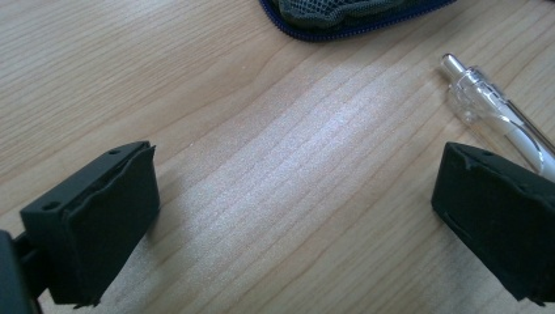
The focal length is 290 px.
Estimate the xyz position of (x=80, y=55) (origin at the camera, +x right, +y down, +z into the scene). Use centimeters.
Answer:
(-8.5, -4.4, 12.1)

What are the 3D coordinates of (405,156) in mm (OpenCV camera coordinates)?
(47, 0, 104)

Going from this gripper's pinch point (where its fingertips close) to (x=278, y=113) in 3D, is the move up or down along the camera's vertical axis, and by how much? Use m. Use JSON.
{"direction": "up", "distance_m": 0.019}

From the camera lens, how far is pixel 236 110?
0.365 ft

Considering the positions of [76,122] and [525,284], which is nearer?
[525,284]

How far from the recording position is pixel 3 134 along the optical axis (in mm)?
106

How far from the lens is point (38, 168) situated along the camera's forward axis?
0.333 feet

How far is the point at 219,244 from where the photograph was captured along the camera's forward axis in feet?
0.302

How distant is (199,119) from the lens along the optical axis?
0.110m

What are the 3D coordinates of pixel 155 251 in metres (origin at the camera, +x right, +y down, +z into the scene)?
(-0.039, 0.031, 0.091)

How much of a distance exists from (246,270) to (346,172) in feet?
0.156

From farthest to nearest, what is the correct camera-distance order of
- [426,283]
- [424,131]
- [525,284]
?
[424,131] > [426,283] > [525,284]

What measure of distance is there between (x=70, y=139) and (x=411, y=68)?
0.139 m

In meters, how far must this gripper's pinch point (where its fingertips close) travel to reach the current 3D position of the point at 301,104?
0.023

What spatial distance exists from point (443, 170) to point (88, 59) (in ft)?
0.464

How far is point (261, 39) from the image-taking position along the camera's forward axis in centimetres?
12.5

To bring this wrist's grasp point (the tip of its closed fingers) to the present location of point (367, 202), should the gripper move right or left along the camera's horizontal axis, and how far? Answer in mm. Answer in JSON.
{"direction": "right", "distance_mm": 21}

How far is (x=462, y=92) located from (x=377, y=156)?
4.3 cm

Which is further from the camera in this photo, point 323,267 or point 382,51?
point 382,51

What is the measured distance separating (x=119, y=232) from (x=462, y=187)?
0.086m

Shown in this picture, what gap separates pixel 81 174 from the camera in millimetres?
65

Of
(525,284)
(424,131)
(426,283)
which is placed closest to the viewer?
(525,284)

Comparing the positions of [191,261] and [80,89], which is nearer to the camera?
[191,261]

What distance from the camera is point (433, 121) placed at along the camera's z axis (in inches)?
4.34

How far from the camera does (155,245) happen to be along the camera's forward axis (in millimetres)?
92

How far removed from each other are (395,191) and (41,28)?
0.542 ft

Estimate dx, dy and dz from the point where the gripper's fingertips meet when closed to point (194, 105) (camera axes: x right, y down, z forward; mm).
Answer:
(-43, -22, 1)
